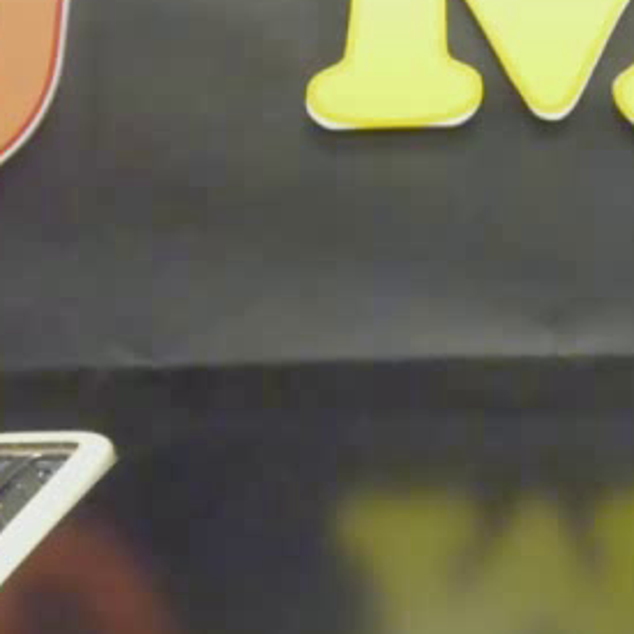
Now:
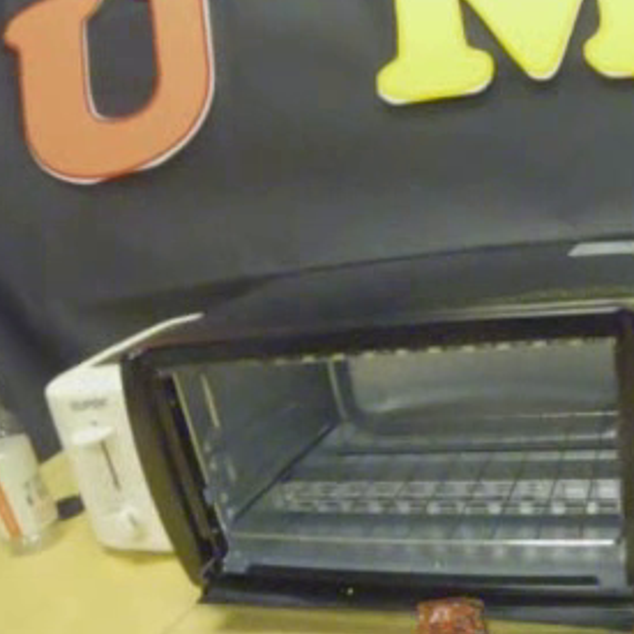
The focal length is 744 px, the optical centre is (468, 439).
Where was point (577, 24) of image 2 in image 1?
[608, 47]
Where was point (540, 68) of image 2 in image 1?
[549, 102]
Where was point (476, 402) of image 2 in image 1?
hidden
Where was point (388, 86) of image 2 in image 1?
[322, 100]
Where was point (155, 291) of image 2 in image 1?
out of view
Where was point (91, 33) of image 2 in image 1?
out of view
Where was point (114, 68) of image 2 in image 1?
out of view
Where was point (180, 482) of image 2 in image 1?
out of view
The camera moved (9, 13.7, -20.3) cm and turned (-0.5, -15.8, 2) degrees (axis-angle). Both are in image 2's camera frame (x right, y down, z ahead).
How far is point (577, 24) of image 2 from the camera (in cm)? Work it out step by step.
Same point in image 1: (608, 47)
Lens distortion: too large to triangulate
Depth: about 58.1 cm
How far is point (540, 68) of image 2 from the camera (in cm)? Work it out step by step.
Same point in image 1: (549, 102)
Lens distortion: too large to triangulate
Depth: about 60.3 cm
